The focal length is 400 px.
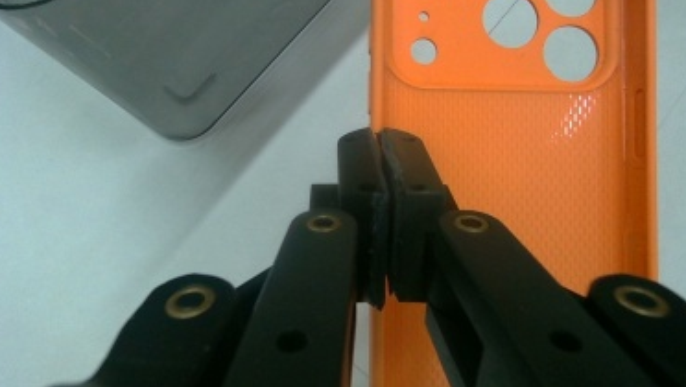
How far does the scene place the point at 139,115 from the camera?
0.182 metres

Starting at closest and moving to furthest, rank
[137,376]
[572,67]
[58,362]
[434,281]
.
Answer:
[137,376]
[434,281]
[58,362]
[572,67]

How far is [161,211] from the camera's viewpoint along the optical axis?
19.0 centimetres

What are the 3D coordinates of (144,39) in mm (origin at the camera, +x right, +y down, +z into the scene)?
(-65, -51, 132)

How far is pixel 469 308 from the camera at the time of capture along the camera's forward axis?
0.060 meters

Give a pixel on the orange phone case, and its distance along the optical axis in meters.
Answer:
(520,152), 0.104 meters

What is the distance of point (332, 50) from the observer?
20.7cm

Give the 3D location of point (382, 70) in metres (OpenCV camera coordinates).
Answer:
(0.010, -0.031, 0.100)

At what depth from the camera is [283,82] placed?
0.203 metres

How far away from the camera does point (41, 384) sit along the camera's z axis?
0.172 meters

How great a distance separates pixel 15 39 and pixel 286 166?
170 mm

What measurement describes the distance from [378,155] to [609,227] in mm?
64

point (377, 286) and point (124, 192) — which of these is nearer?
point (377, 286)

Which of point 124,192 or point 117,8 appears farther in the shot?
point 124,192

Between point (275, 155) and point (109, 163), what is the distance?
0.083 meters

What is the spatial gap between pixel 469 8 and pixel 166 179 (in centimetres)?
15.3

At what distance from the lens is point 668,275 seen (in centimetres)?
17.1

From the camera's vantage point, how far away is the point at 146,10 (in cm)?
12.5
